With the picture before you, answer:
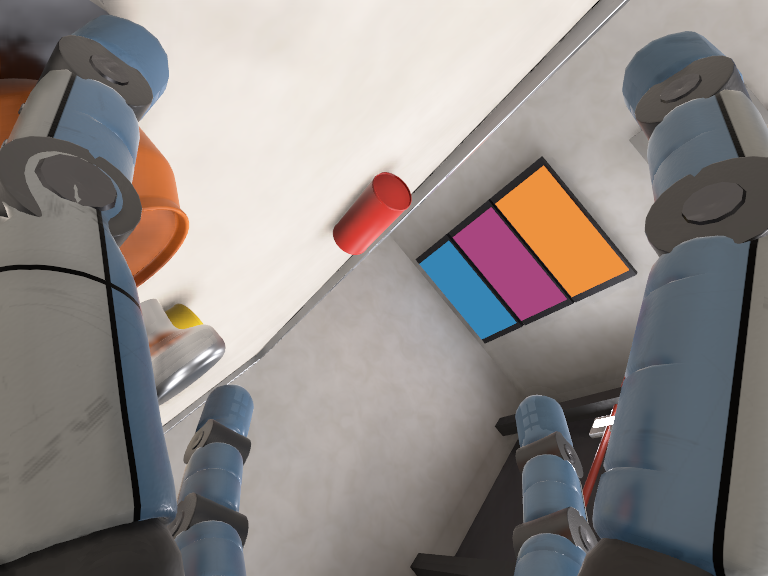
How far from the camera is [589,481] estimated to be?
5.58m

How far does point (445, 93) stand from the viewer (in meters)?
0.49

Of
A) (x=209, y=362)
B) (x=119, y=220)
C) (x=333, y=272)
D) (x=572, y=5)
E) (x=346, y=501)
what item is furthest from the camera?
(x=346, y=501)

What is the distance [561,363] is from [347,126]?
8.64 metres

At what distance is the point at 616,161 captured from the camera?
5.94 metres

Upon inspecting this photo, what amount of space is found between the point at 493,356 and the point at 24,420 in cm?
947.0

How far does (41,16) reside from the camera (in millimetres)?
106

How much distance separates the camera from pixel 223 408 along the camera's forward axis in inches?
6.34

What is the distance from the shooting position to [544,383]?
8665mm

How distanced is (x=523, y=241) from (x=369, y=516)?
4.90m

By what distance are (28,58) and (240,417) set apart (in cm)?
12.3

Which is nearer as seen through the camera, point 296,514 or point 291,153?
point 291,153

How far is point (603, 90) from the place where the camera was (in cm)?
562.2

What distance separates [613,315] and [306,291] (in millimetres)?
7058

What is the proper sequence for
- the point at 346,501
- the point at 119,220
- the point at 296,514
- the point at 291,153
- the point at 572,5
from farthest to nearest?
1. the point at 346,501
2. the point at 296,514
3. the point at 572,5
4. the point at 291,153
5. the point at 119,220

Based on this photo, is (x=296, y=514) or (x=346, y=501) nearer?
(x=296, y=514)

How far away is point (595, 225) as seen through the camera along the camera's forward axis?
20.852 ft

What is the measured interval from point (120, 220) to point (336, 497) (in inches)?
278.11

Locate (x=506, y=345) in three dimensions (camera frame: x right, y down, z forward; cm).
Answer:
(244.2, 114.6, 875.6)

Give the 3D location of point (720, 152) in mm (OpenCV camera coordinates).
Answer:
(50, -20, 65)

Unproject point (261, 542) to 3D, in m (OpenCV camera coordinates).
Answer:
(-1.584, 3.291, 5.680)

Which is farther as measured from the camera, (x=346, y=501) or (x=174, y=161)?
(x=346, y=501)

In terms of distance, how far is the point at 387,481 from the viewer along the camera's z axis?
6895mm
